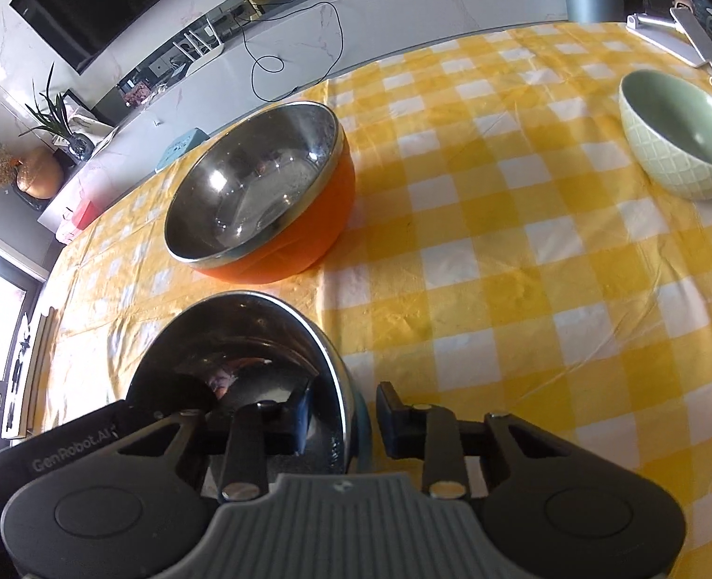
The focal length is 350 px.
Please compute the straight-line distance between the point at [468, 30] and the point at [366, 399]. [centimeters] approx 141.1 cm
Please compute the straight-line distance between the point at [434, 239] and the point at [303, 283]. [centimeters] approx 8.4 cm
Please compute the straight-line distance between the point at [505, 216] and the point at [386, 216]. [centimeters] approx 7.4 cm
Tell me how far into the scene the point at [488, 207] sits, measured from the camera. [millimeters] Maybe 193 mm.
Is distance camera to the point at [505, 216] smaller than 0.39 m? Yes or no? yes
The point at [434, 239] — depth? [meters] Its depth is about 0.197 m.
